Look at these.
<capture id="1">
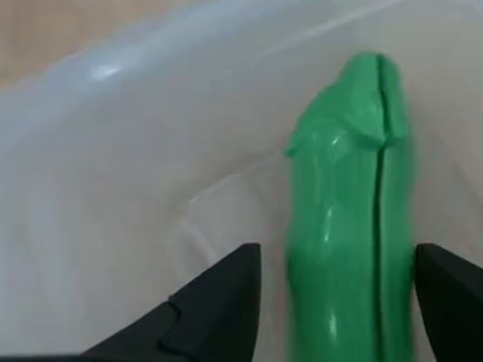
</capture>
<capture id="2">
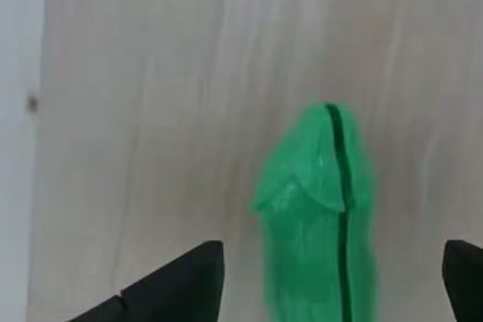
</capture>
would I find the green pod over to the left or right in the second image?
Right.
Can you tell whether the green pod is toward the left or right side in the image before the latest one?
Right.
